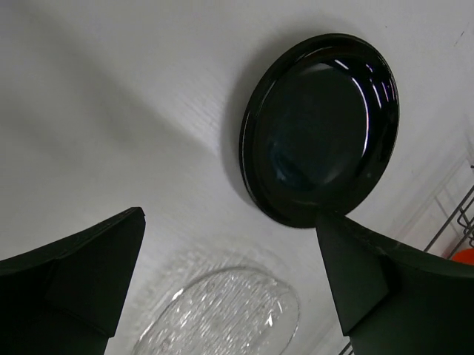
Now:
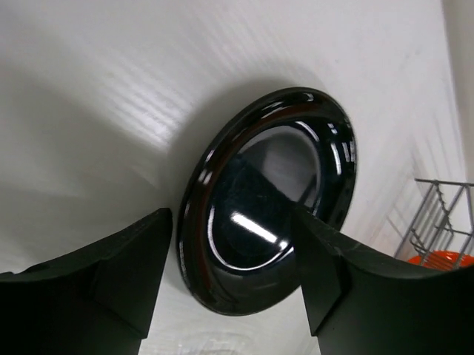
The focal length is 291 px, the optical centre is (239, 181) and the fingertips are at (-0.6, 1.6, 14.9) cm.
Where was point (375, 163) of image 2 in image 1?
[423, 132]
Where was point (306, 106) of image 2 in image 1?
[340, 48]
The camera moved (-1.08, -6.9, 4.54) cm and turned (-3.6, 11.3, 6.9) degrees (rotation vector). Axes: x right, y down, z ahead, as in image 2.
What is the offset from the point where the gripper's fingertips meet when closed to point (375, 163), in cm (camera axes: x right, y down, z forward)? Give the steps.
Match in image 1: (423, 132)
Lens distortion: small
With the camera's turn undone = (423, 132) rotated by (3.6, -11.3, -6.9) degrees = (345, 102)
Shift in y = 102 - 163 = -61 px
Pixels from centre = 102 - 181 = -79 px
Depth = (focal length * move down - pixels from centre * move ahead) / shift = (291 * (-6.9) - (-79) * 4.54) / (-61) = (-2007.9 - (-358.66)) / (-61) = -1649.24 / (-61) = 27.0 cm
Right of the camera ~ 12.8 cm
Down from the camera ~ -1.7 cm
From the fingertips = (right, down, depth) - fingertips = (12.8, -1.7, 27.0) - (-0.6, 1.6, 14.9) = (13.4, -3.3, 12.1) cm
Would the fingertips close on that exact spot? no
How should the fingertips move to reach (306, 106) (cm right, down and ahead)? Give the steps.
Match in image 1: (340, 48)
Lens distortion: small
With the camera's turn undone = (340, 48) rotated by (3.6, -11.3, -6.9) degrees = (264, 24)
Shift in y = 24 - 106 = -82 px
Pixels from centre = 24 - 181 = -157 px
Depth = (focal length * move down - pixels from centre * move ahead) / shift = (291 * (-6.9) - (-157) * 4.54) / (-82) = (-2007.9 - (-712.78)) / (-82) = -1295.12 / (-82) = 15.8 cm
Right of the camera = (x - centre x) * depth / focal length = (306 - 239) * 15.8 / 291 = 3.6 cm
Down from the camera = (y - centre y) * depth / focal length = (106 - 181) * 15.8 / 291 = -4.1 cm
From the fingertips = (right, down, depth) - fingertips = (3.6, -4.1, 15.8) - (-0.6, 1.6, 14.9) = (4.2, -5.7, 0.9) cm
Would the fingertips close on that exact spot? no
